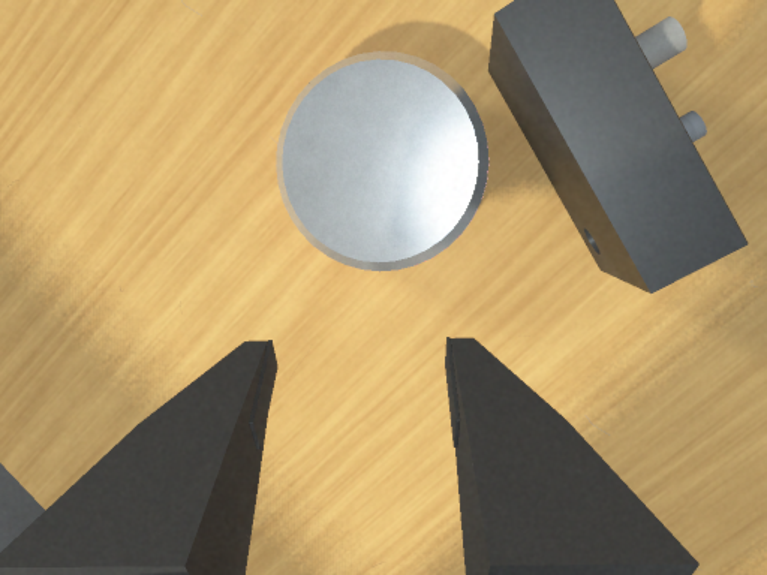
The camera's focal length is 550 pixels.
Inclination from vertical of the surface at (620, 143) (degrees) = 90
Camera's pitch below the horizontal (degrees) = 78
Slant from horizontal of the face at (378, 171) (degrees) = 0
